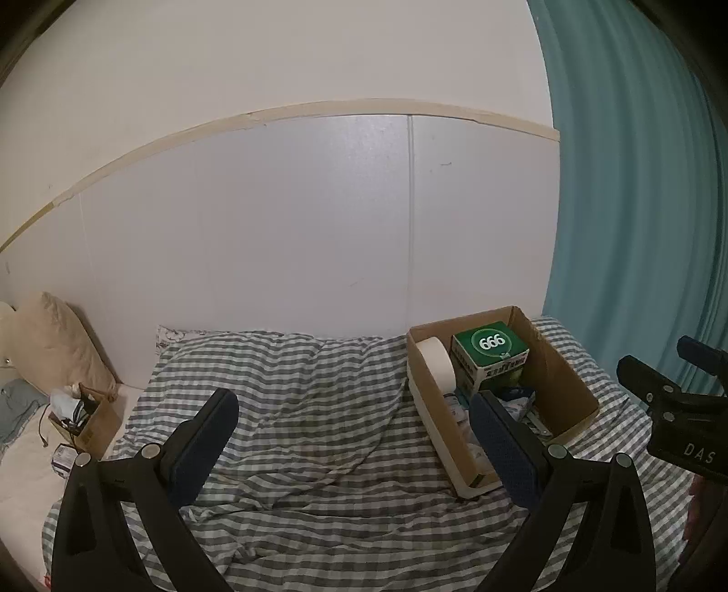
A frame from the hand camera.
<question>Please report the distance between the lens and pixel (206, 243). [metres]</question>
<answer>It's 0.470 m away.</answer>
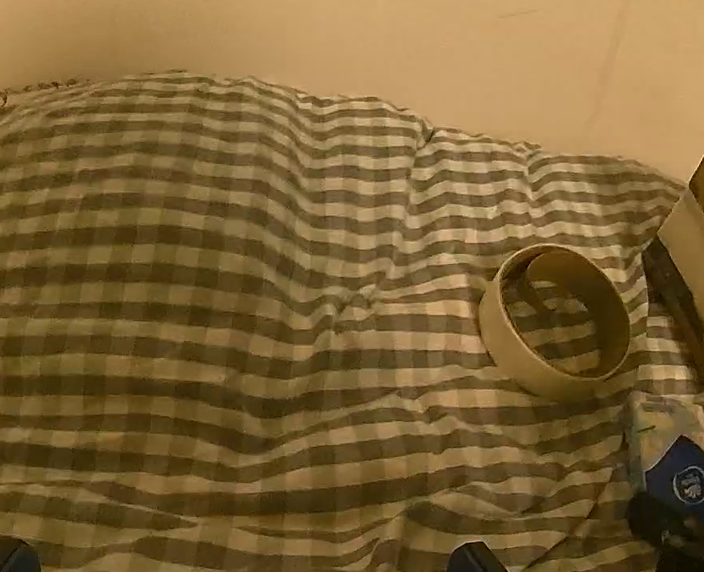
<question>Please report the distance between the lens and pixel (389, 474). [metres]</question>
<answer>It's 0.184 m away.</answer>
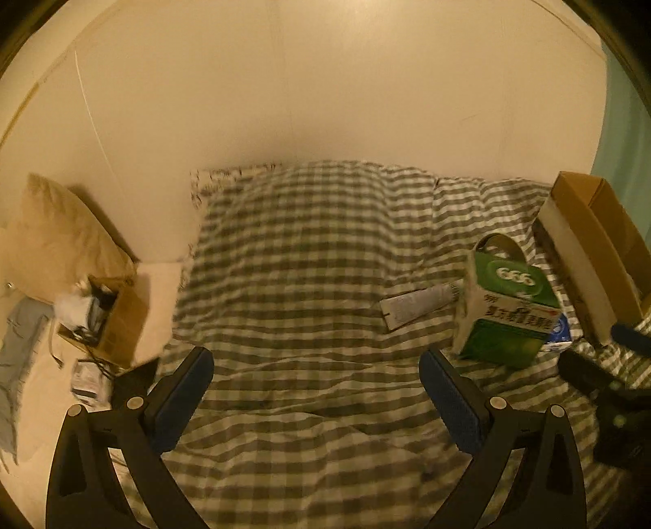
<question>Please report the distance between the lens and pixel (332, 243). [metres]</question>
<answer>It's 0.262 m away.</answer>
